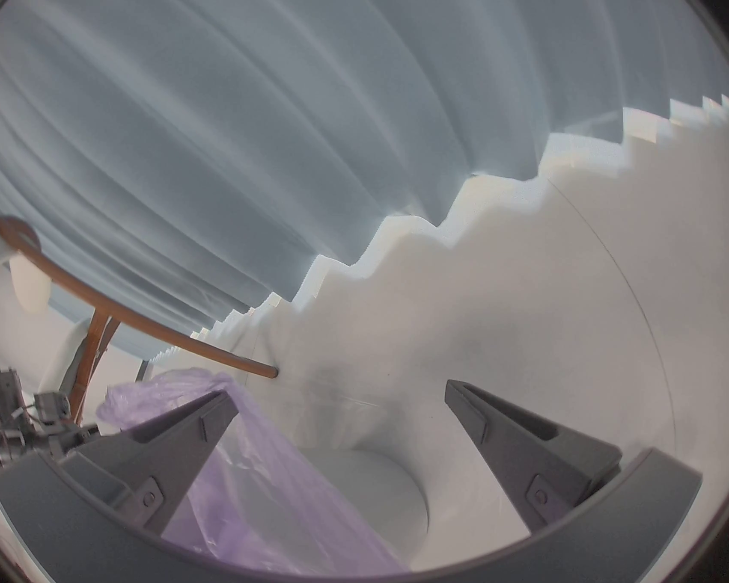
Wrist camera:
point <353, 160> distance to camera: 35.0 cm
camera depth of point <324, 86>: 23.0 cm
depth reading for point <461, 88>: 22.9 cm
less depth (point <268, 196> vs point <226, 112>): Point <226, 112>
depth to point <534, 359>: 22.2 cm
